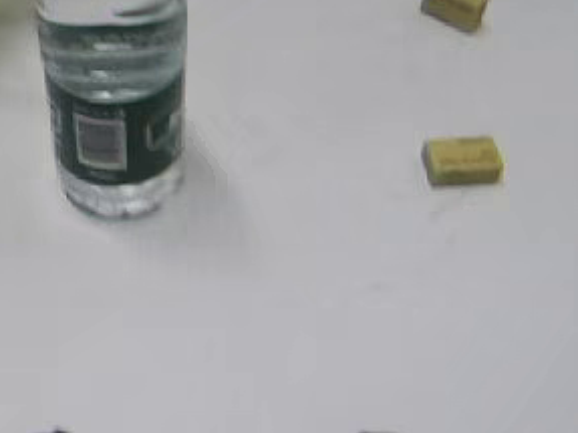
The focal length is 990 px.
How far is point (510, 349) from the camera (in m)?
0.408
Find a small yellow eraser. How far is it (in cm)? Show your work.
Pixel: (454, 160)
Opposite edges: (426, 163), (502, 159)
Size in pixels = √((502 - 426)² + (163 - 159)²) = 76 px
True size ≈ 3.5 cm
Distance from the camera = focal length × true size / size in pixels = 990 × 3.5 / 76 = 45.6 cm
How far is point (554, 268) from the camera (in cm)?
43.3
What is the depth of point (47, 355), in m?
0.404
